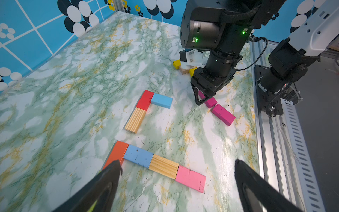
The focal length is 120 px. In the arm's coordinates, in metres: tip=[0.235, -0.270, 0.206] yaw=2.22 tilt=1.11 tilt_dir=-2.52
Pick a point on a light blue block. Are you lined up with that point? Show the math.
Light blue block: pixel (162, 100)
Where the gripper would land if it went straight down: (169, 183)
Offset right in the image ≈ -0.027 m
Offset up in the image ≈ 0.186 m
Image right, in the arm's axes = (cos(yaw), sin(yaw)) = (cos(2.22), sin(2.22)) = (-0.605, 0.797)
Image up, in the arm's axes = (-sin(yaw), cos(yaw)) = (-0.797, -0.605)
Move = offset right * image right + offset up * image up = -0.027 * (-0.605, 0.797) + 0.186 * (-0.797, -0.605) = (-0.132, -0.134) m
Target = tip + move = (0.235, -0.270) + (-0.132, -0.134) = (0.103, -0.404) m
Length of the move = sqrt((-0.132)^2 + (-0.134)^2) = 0.188 m
Lined up (within 0.02 m)? 0.188 >= 0.02, so no
